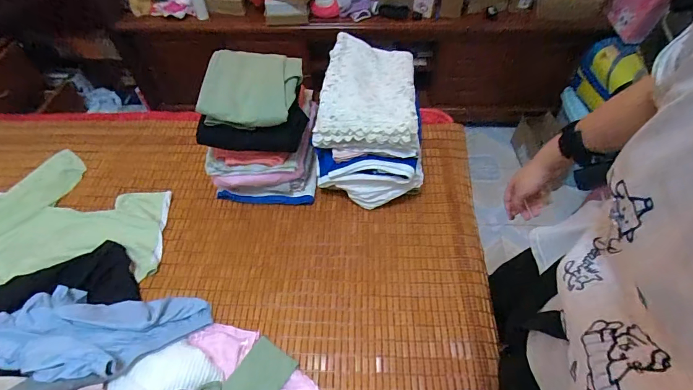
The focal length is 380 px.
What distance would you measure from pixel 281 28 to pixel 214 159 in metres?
0.881

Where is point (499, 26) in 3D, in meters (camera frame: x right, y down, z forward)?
(0.711, -0.780, 1.741)

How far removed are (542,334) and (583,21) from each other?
1.768 meters

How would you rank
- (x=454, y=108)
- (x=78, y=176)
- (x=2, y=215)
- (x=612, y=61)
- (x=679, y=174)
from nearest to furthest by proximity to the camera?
(x=679, y=174)
(x=2, y=215)
(x=78, y=176)
(x=612, y=61)
(x=454, y=108)

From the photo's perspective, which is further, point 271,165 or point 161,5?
point 161,5

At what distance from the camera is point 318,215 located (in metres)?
0.987

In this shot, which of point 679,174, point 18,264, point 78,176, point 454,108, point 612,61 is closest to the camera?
point 679,174

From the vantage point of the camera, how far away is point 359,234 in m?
0.940

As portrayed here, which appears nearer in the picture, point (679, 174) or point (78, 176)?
point (679, 174)

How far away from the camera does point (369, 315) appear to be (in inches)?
31.86

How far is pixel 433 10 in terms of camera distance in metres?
1.664

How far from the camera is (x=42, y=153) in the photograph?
1147 mm

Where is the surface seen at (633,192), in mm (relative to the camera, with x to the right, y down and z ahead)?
(203, -2, 266)

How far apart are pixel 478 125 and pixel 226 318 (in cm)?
171.1

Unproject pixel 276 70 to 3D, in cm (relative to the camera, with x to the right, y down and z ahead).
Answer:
(-19.0, -33.7, 101.4)

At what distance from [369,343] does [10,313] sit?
2.364 ft

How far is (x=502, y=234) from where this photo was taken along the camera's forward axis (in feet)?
5.277

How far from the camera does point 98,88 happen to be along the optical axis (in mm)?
2037

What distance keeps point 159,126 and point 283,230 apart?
1.903 ft

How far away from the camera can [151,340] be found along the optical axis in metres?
0.732

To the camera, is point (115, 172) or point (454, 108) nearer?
point (115, 172)

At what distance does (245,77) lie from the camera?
1.008 metres

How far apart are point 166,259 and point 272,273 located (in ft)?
0.873
